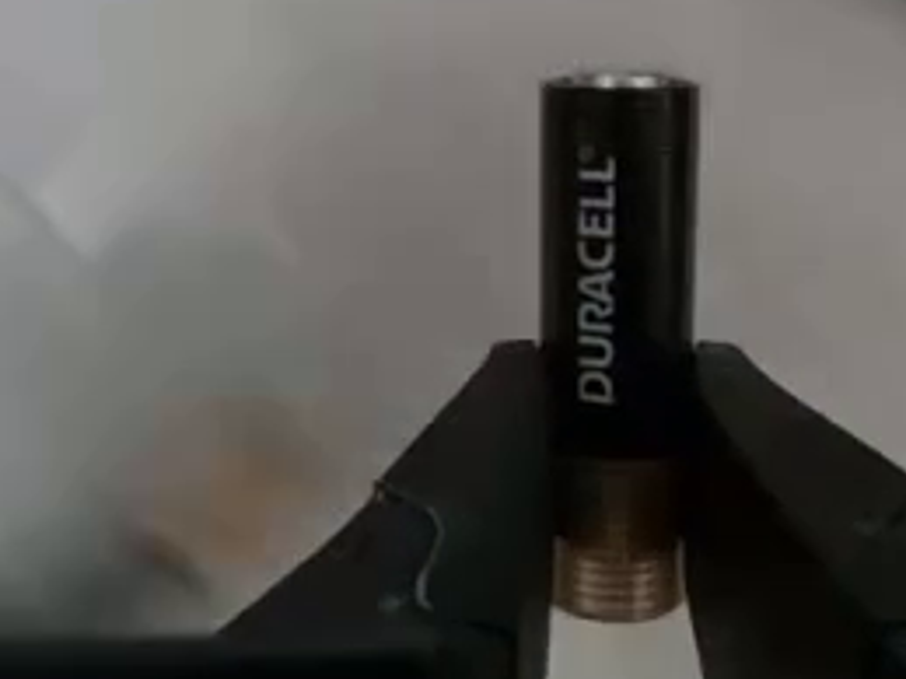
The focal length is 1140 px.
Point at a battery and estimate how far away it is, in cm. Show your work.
Position in the image: (617, 327)
Opposite edges: (619, 78), (619, 621)
Size in the image = 621 − 78 = 543 px
Physical size ≈ 4.5 cm
Distance = focal length × physical size ÷ size in the image = 1140 × 4.5 ÷ 543 = 9.4 cm
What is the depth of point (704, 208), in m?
0.147
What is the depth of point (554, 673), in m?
0.147
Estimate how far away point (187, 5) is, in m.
0.147
